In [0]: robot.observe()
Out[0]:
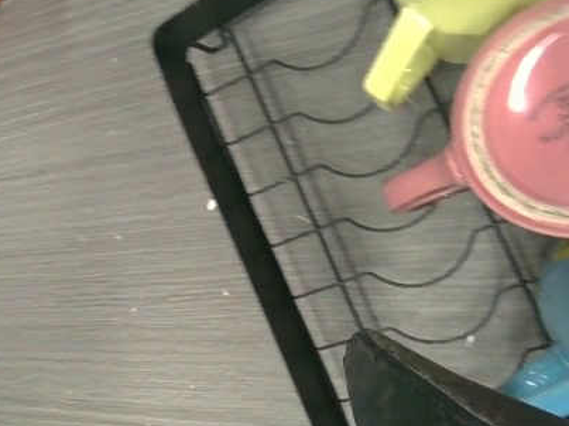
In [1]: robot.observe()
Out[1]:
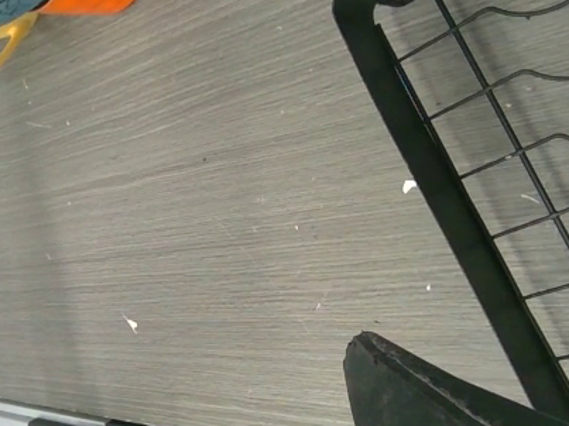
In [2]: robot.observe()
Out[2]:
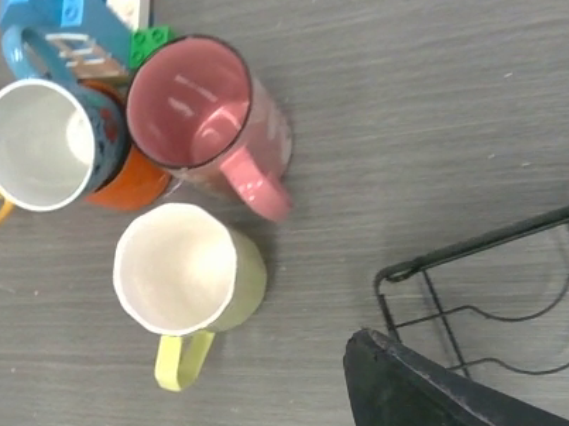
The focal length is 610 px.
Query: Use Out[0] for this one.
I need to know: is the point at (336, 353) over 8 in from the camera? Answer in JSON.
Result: {"result": true}
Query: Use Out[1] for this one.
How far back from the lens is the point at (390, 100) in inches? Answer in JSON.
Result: {"result_in": 12.8}
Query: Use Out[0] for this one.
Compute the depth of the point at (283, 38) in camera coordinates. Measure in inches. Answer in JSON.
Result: {"result_in": 16.0}
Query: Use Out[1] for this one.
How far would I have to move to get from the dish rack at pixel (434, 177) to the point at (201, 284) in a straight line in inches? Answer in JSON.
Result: {"result_in": 8.8}
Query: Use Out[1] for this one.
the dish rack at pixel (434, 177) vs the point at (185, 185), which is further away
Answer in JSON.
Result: {"result": "point at (185, 185)"}
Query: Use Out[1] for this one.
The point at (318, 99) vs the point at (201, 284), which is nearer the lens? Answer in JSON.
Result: {"result": "point at (318, 99)"}
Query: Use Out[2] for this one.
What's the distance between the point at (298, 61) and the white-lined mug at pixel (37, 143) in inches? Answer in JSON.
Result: {"result_in": 8.5}
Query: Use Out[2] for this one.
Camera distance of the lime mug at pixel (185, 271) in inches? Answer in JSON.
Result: {"result_in": 14.8}
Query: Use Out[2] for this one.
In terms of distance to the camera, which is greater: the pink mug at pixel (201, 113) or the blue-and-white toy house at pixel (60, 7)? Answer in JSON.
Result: {"result": "pink mug"}
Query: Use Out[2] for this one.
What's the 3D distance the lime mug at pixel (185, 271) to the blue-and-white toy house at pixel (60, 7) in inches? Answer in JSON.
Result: {"result_in": 8.1}
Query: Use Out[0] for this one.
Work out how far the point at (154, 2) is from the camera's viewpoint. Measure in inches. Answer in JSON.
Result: {"result_in": 17.0}
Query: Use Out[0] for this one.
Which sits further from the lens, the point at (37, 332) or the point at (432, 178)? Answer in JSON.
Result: {"result": "point at (37, 332)"}
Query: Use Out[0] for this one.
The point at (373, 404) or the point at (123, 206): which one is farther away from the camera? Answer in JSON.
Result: {"result": "point at (123, 206)"}
